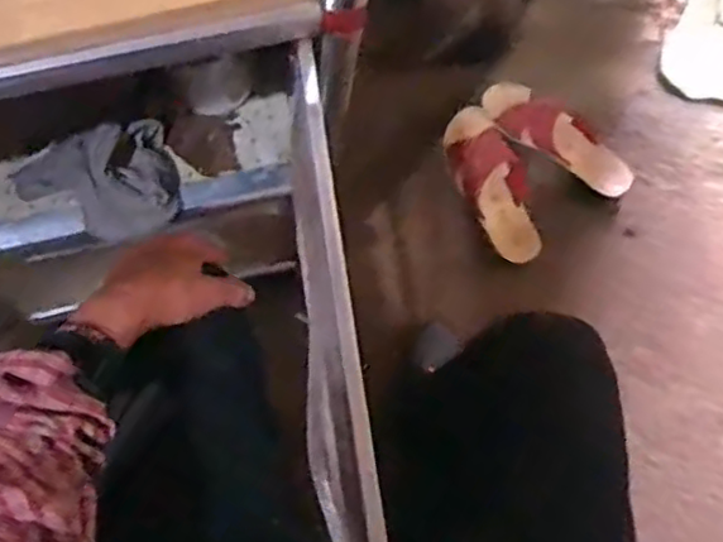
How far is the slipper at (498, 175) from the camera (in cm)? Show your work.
Edge pixels: (454, 115), (538, 255)
Physical size across the view ≈ 23.4 cm
Size in the image = √((538 − 454)² + (255 − 115)²) = 163 px
Focal length ≈ 760 px
Distance = focal length × physical size / size in the image = 760 × 23.4 / 163 = 109.1 cm
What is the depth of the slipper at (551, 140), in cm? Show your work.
Edge pixels: (483, 91), (632, 182)
Physical size across the view ≈ 25.6 cm
Size in the image = √((632 − 483)² + (182 − 91)²) = 175 px
Distance = focal length × physical size / size in the image = 760 × 25.6 / 175 = 111.2 cm
